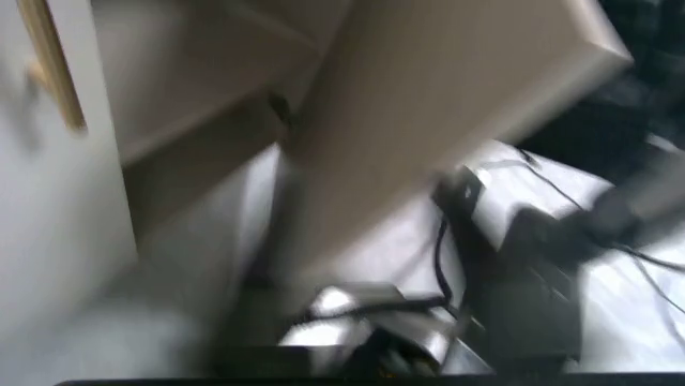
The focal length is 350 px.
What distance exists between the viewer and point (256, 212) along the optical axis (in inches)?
33.47

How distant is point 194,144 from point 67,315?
377 mm

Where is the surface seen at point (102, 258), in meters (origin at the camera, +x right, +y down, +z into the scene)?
(-0.347, 0.090, 0.506)

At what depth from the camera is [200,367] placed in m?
0.663

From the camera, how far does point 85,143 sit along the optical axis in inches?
11.69

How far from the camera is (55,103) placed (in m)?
0.241

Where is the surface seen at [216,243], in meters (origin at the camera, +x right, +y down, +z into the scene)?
(-0.276, 0.104, 0.778)

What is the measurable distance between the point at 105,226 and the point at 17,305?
0.418 ft

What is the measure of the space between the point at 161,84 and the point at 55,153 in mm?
185

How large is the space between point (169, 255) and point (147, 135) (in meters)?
0.403

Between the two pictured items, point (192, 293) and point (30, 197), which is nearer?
point (30, 197)

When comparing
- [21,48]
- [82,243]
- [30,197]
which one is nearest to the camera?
[21,48]

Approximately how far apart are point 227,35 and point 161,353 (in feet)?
1.859

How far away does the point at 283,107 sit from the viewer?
0.720m

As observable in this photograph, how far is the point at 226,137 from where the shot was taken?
748mm

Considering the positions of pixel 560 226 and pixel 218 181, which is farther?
pixel 218 181

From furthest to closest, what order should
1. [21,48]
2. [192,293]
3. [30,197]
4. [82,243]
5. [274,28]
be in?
[192,293], [274,28], [82,243], [30,197], [21,48]

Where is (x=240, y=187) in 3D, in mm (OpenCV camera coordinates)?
(-247, -24, 859)

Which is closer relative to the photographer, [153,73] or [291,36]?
[153,73]

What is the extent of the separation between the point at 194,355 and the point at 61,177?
483mm

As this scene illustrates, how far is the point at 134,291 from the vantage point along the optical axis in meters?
0.671

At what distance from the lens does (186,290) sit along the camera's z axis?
28.02 inches

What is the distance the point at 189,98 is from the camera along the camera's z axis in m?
0.442
